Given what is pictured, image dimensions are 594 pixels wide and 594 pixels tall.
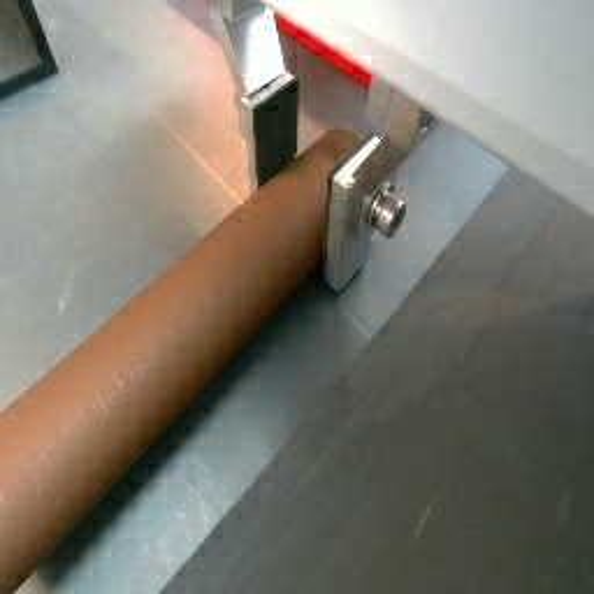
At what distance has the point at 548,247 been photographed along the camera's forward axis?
103mm

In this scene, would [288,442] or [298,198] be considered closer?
[288,442]

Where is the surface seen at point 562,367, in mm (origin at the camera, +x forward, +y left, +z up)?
(70, -53, -10)

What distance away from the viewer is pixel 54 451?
0.319ft

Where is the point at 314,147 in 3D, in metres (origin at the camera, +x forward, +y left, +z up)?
(0.148, -0.010, 0.046)

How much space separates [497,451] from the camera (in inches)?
2.55

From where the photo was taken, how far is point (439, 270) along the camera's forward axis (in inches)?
5.21

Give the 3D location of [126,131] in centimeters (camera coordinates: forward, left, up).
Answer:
(18.4, 8.4, 6.4)

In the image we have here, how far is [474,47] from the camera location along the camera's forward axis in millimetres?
61

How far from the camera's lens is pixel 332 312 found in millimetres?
139

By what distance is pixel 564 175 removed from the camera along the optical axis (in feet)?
0.191

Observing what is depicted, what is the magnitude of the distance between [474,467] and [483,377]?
21mm

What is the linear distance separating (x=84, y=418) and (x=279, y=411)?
0.058 m

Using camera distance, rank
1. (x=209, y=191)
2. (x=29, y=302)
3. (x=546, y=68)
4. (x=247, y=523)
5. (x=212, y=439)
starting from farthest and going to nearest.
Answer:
1. (x=209, y=191)
2. (x=29, y=302)
3. (x=212, y=439)
4. (x=247, y=523)
5. (x=546, y=68)

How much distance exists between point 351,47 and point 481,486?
0.071m

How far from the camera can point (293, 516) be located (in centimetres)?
8.4

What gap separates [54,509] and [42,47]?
7.43 inches

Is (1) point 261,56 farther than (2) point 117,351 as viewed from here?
Yes

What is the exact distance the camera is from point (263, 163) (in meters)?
0.146

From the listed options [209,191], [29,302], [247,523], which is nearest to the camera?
[247,523]

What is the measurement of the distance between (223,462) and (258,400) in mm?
19

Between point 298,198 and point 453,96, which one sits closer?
point 453,96

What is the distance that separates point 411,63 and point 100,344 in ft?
0.330
